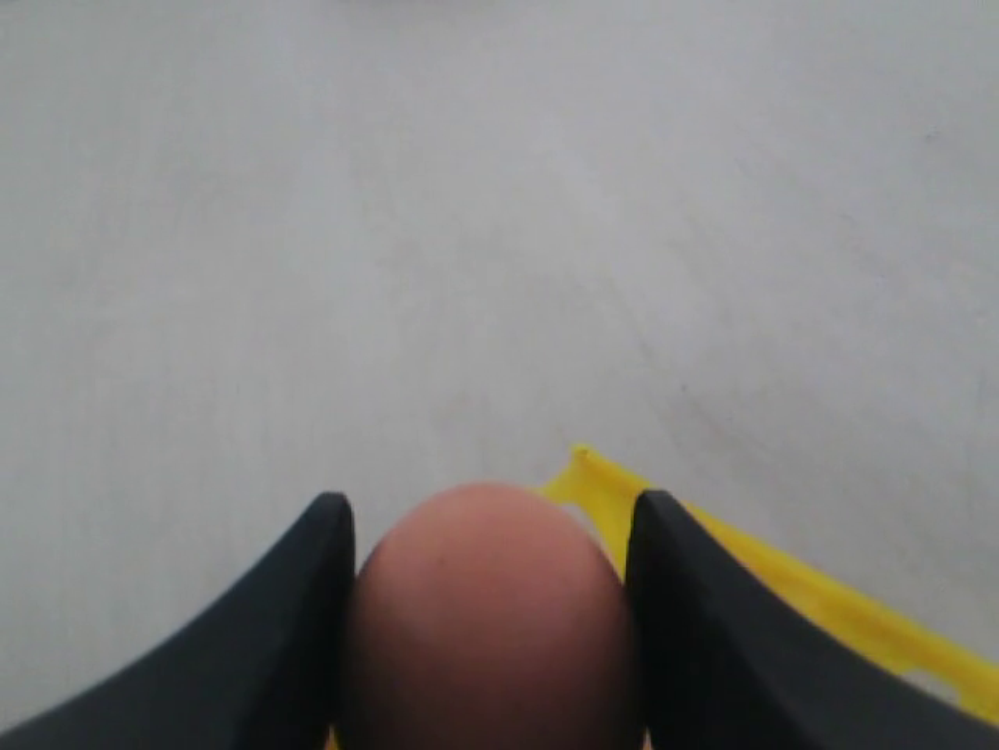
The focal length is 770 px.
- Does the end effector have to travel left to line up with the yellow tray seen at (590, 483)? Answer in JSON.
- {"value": false}
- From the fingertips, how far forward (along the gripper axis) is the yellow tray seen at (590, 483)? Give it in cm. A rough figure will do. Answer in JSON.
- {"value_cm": 7}
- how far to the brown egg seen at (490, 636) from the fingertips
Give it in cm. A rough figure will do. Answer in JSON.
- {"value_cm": 3}
